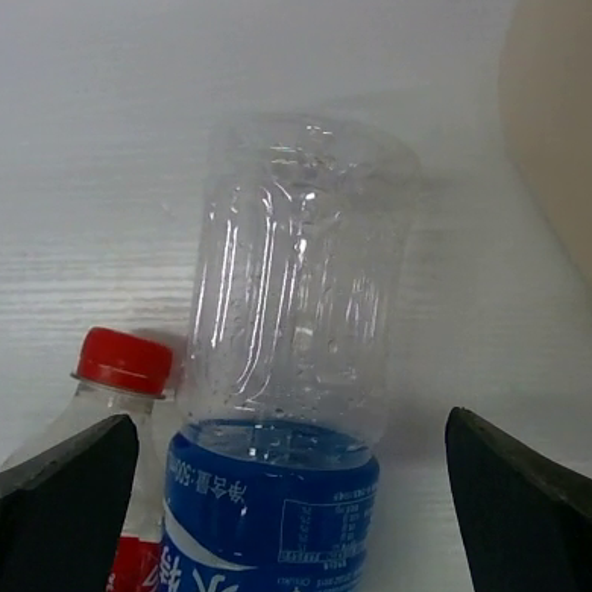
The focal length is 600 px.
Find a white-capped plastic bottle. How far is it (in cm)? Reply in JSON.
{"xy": [272, 468], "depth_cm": 16.4}
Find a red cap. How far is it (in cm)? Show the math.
Location: (117, 360)
Opposite edges: (82, 350), (169, 373)
Apparent size = √((169 - 82)² + (373 - 350)²) = 90 px
Actual size ≈ 3.0 cm
Depth = focal length · actual size / apparent size = 600 · 3.0 / 90 = 20.0 cm
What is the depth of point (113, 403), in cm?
20.3
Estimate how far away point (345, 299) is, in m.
0.217
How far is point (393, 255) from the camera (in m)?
0.214
